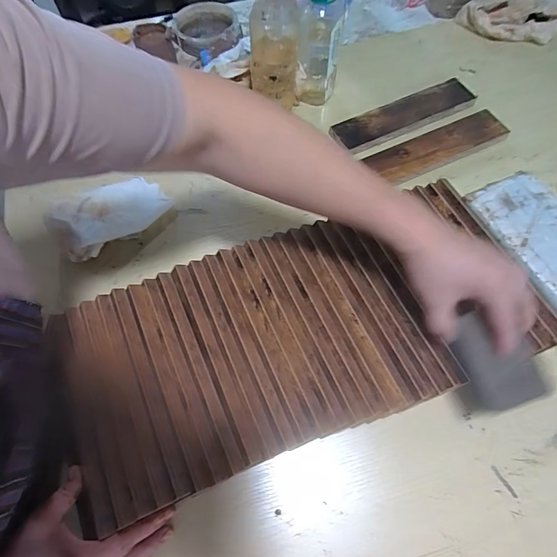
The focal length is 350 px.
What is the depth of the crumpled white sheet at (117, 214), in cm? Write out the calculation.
Opposite edges: (65, 248), (168, 196)
Actual size ≈ 17.1 cm
Size in pixels = √((168 − 65)² + (248 − 196)²) = 115 px
Distance from the camera = focal length × actual size ÷ size in pixels = 350 × 17.1 ÷ 115 = 52.0 cm
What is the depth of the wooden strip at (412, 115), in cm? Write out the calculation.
Opposite edges: (337, 142), (468, 89)
Actual size ≈ 23.3 cm
Size in pixels = √((468 − 337)² + (142 − 89)²) = 141 px
Distance from the camera = focal length × actual size ÷ size in pixels = 350 × 23.3 ÷ 141 = 57.8 cm
